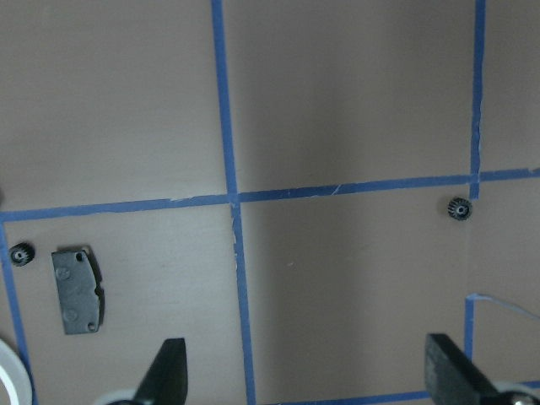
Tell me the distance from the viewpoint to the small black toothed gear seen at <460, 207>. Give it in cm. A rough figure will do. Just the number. 39
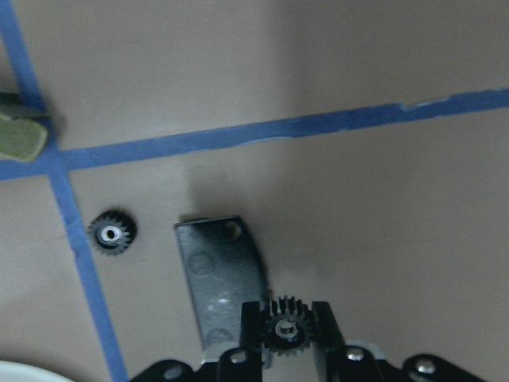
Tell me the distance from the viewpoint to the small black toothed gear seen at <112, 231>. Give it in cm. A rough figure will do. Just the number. 19
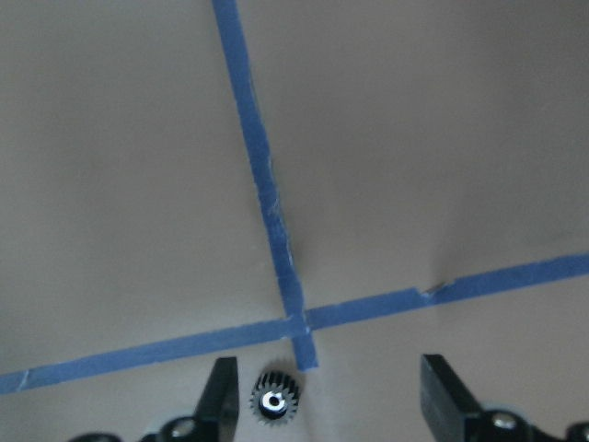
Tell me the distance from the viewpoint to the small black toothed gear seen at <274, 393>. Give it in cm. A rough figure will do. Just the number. 20
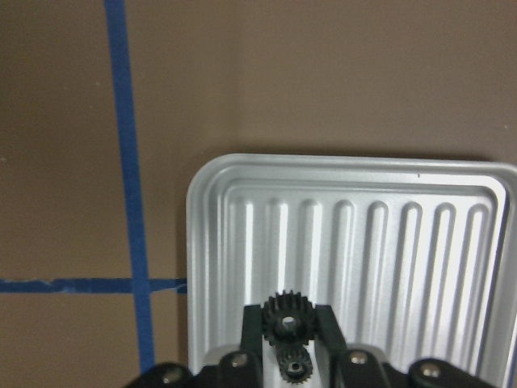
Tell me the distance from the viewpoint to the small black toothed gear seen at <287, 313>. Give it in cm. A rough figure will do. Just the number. 15
